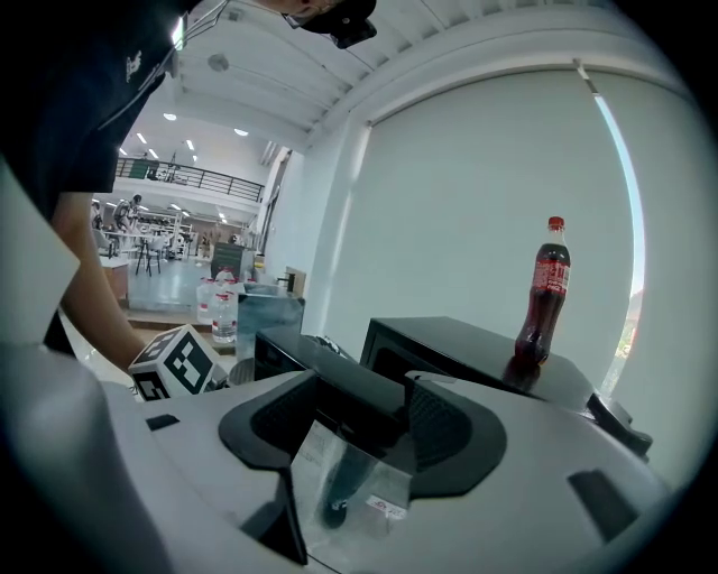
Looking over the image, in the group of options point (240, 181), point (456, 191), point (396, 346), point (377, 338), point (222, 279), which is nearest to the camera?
point (396, 346)

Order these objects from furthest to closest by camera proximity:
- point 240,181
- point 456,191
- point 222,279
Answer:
1. point 240,181
2. point 222,279
3. point 456,191

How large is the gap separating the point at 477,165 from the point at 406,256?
1.915ft

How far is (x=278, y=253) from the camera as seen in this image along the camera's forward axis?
219.0 centimetres

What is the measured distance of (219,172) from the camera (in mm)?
3888

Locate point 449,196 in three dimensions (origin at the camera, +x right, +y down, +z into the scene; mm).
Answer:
(435, -462, 712)

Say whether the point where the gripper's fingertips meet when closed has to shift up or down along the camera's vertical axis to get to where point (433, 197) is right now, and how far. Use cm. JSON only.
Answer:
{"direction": "up", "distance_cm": 53.7}

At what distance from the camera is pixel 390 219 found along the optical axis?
3.259 ft

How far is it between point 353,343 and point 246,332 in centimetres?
77.7

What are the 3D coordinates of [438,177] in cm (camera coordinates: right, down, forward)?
(41.2, -60.1, 75.4)

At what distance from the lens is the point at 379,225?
105.9cm

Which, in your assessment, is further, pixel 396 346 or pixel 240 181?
pixel 240 181

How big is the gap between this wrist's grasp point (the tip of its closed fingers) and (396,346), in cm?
14.4

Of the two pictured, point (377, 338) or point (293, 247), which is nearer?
point (377, 338)

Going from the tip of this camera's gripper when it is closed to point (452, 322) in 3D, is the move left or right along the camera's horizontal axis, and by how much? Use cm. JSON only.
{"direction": "right", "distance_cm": 25.4}

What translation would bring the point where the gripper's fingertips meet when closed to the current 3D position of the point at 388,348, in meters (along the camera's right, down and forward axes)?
(0.050, 0.033, 0.139)

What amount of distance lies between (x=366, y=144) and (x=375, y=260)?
114.8 centimetres

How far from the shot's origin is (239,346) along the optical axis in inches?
41.09

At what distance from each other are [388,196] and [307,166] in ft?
4.728

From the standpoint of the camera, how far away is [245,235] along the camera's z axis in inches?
181.66

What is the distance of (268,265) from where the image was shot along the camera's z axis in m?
2.654

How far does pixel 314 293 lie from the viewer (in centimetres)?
134.7

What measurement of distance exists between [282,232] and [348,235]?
4.520 feet

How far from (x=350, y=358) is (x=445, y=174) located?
1.298 m

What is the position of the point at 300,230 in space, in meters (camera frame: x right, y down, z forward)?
(-0.606, -0.611, 1.602)

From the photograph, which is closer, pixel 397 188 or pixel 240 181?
pixel 397 188

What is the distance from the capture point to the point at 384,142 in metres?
1.075
